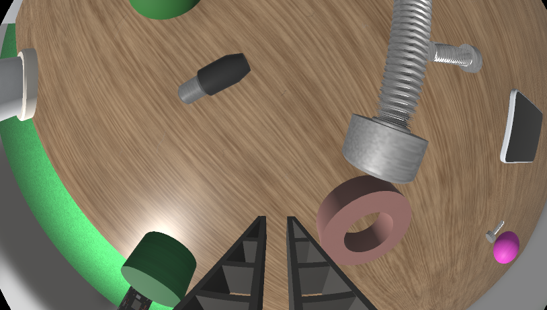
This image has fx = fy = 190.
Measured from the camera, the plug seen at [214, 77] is 7.4 centimeters away.
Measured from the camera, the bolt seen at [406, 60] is 5.6 centimeters away.
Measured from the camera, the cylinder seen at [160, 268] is 9.8 centimeters away.
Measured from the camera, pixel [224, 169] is 10.4 centimeters away.
